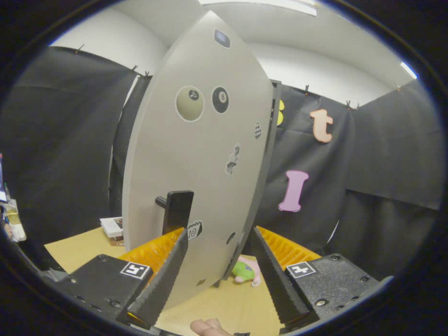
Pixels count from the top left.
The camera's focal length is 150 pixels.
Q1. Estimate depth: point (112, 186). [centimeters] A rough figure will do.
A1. 97 cm

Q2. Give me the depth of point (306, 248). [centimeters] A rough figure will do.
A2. 89 cm

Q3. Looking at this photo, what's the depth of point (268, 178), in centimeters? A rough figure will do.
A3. 94 cm

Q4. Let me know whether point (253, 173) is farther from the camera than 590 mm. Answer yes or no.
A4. No

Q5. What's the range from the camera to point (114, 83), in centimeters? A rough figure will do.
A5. 76 cm

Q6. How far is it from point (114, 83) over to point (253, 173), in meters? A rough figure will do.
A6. 1.23 m

